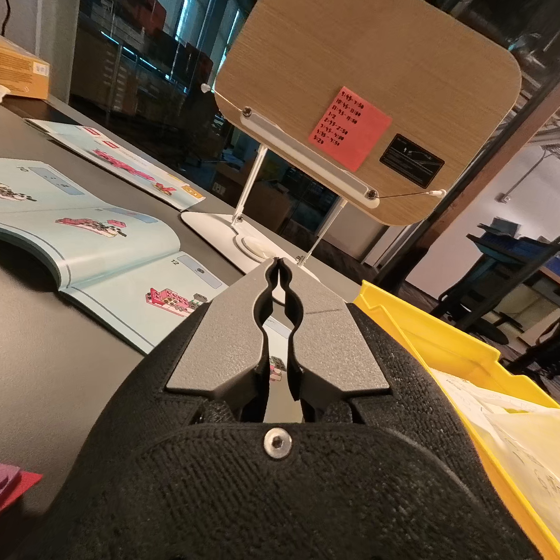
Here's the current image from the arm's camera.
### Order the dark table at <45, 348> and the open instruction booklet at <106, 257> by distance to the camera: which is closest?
the dark table

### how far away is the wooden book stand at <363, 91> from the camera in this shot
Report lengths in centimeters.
around 29.9 centimeters

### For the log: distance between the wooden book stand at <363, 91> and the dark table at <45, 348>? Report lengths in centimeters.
around 40.3 centimeters

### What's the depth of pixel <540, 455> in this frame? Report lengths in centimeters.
around 14.0 centimeters

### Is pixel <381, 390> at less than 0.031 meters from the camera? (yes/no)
no

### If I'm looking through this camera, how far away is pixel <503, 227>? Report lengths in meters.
around 1.898 meters

